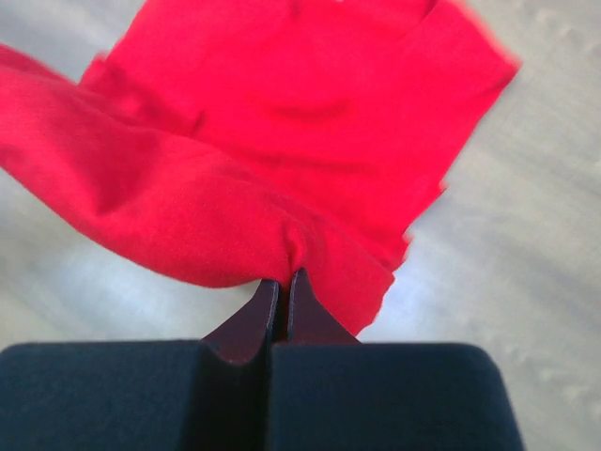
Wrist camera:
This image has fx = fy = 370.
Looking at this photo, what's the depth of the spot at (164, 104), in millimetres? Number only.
273

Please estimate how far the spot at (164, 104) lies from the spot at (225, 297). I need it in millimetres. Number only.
151

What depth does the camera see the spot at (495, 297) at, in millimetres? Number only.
276

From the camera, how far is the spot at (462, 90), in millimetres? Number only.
280

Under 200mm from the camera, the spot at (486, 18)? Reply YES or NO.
NO

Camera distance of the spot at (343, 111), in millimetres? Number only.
280

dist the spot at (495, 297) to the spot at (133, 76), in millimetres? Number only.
317

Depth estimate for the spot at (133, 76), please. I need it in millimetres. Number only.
272

